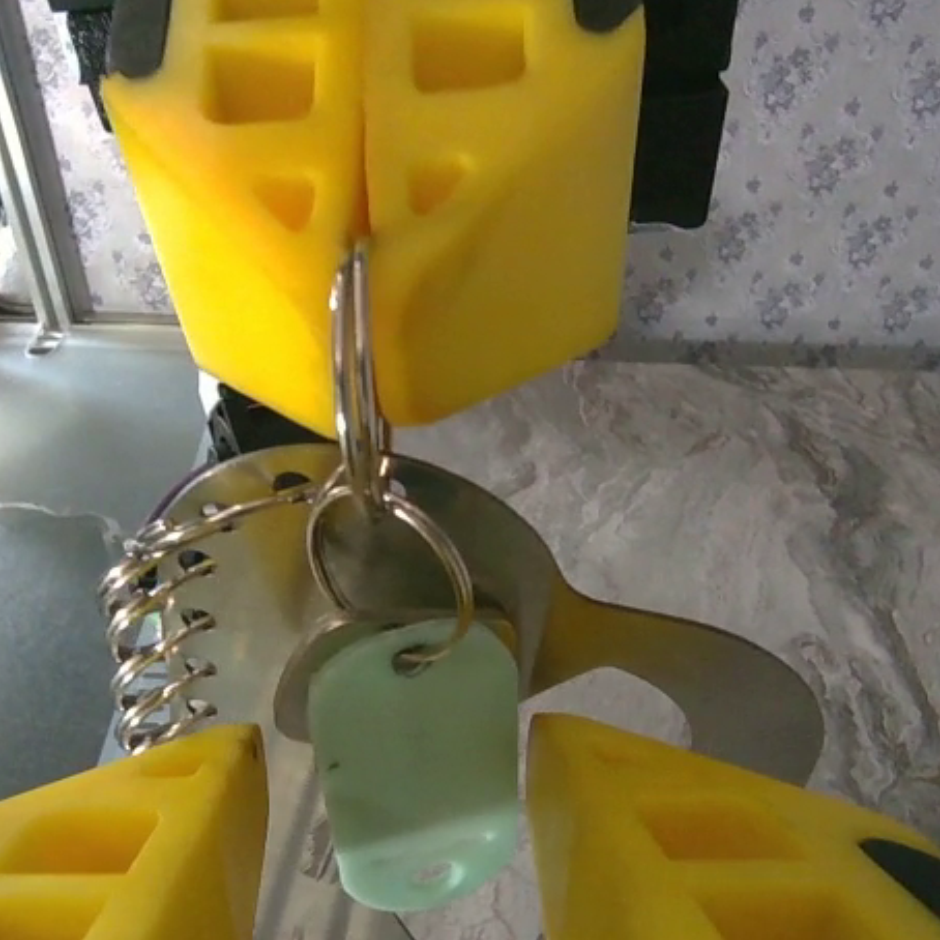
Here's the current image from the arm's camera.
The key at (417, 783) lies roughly 0.8 centimeters from the fingertips.
